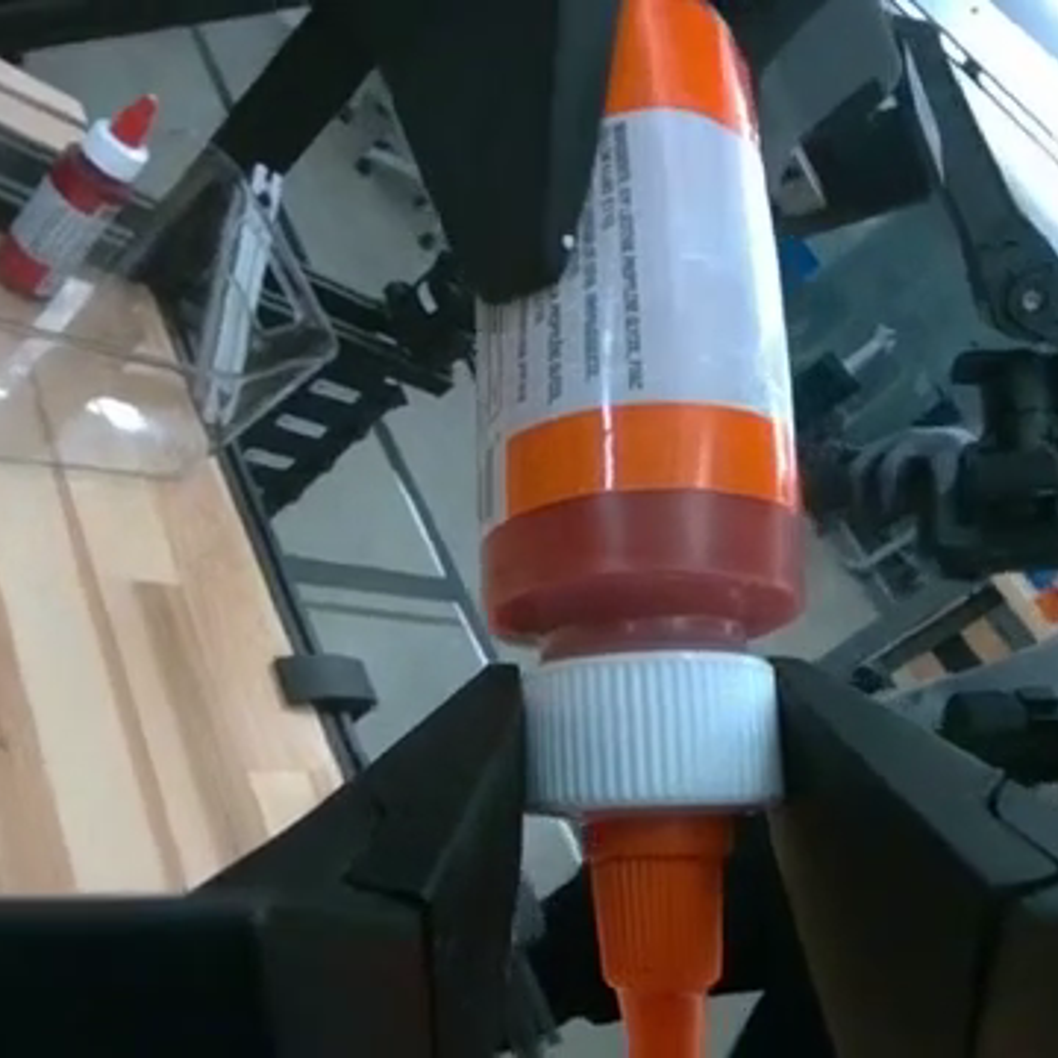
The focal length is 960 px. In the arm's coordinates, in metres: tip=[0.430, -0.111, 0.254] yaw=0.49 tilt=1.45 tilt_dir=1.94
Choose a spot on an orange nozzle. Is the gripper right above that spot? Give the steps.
Orange nozzle: at (653, 918)
Going straight down, the gripper lands at: (652, 705)
Gap right in the image ≈ 0.003 m
Gap up in the image ≈ -0.024 m
Image right, in the arm's axes = (cos(yaw), sin(yaw)) = (cos(0.49), sin(0.49)) = (0.882, 0.471)
Image up, in the arm's axes = (-sin(yaw), cos(yaw)) = (-0.471, 0.882)
Move = gap right * image right + gap up * image up = 0.003 * (0.882, 0.471) + (-0.024) * (-0.471, 0.882) = (0.014, -0.020) m
Goal = tip + move = (0.430, -0.111) + (0.014, -0.020) = (0.444, -0.131) m
Distance to move = sqrt(0.014^2 + (-0.020)^2) = 0.024 m
Lined up (within 0.02 m)? 0.024 >= 0.02, so no
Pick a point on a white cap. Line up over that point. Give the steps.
White cap: at (642, 730)
Going straight down, the gripper lands at: (652, 705)
Gap right in the image ≈ -0.009 m
Gap up in the image ≈ -0.017 m
Image right, in the arm's axes = (cos(yaw), sin(yaw)) = (cos(0.49), sin(0.49)) = (0.882, 0.471)
Image up, in the arm's axes = (-sin(yaw), cos(yaw)) = (-0.471, 0.882)
Move = gap right * image right + gap up * image up = -0.009 * (0.882, 0.471) + (-0.017) * (-0.471, 0.882) = (0.000, -0.019) m
Goal = tip + move = (0.430, -0.111) + (0.000, -0.019) = (0.430, -0.130) m
Distance to move = sqrt(0.000^2 + (-0.019)^2) = 0.019 m
Lined up before the move (within 0.02 m)? 0.019 < 0.02, so yes
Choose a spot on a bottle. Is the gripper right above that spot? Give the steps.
Bottle: at (630, 324)
Going straight down, the gripper lands at: (652, 705)
Gap right in the image ≈ -0.031 m
Gap up in the image ≈ 0.012 m
Image right, in the arm's axes = (cos(yaw), sin(yaw)) = (cos(0.49), sin(0.49)) = (0.882, 0.471)
Image up, in the arm's axes = (-sin(yaw), cos(yaw)) = (-0.471, 0.882)
Move = gap right * image right + gap up * image up = -0.031 * (0.882, 0.471) + 0.012 * (-0.471, 0.882) = (-0.033, -0.004) m
Goal = tip + move = (0.430, -0.111) + (-0.033, -0.004) = (0.397, -0.115) m
Distance to move = sqrt((-0.033)^2 + (-0.004)^2) = 0.033 m
Lined up (within 0.02 m)? 0.033 >= 0.02, so no
